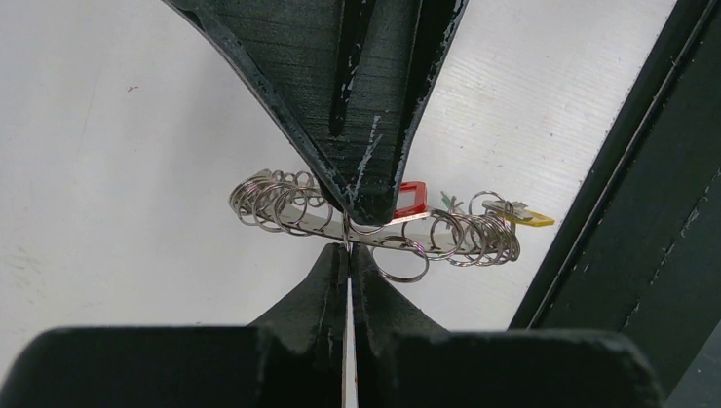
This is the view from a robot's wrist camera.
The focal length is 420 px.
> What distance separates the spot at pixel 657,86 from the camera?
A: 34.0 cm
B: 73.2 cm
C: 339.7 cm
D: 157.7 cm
A
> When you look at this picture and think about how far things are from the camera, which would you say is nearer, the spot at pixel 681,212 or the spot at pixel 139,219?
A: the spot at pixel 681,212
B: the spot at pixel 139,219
A
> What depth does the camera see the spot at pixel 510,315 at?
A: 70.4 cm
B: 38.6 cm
B
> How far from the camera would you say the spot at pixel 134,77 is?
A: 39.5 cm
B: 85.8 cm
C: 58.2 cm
A
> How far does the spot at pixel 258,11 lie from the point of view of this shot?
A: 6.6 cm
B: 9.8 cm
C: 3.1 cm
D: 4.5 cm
B
